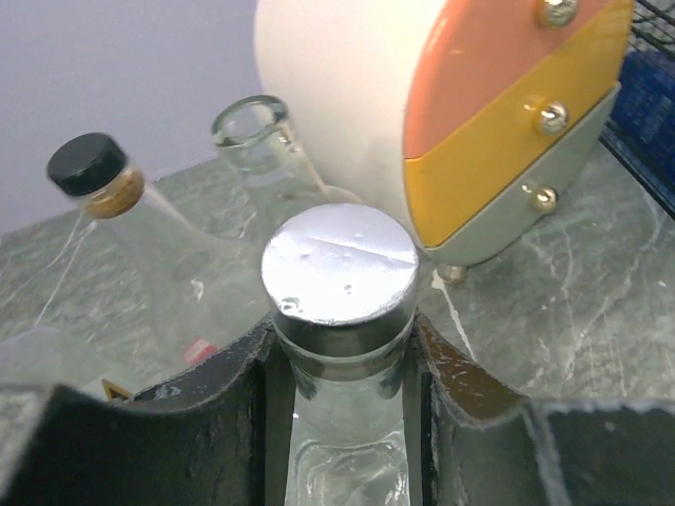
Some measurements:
In the real scene, the open-mouthed bottle @ (250, 118) and pixel (71, 119) are separated by 47 centimetres, point to point.
The open-mouthed bottle @ (250, 118) has a depth from the camera of 17 centimetres.
In this image, the depth of the black-capped bottle @ (87, 166) is roughly 19 centimetres.
Relative to the camera, pixel (71, 119) sits at a depth of 54 centimetres.
The estimated depth of pixel (427, 166) from the camera is 25 centimetres.
From the lens, pixel (263, 27) is about 32 centimetres away.
In this image, the depth of pixel (321, 264) is roughly 9 centimetres.
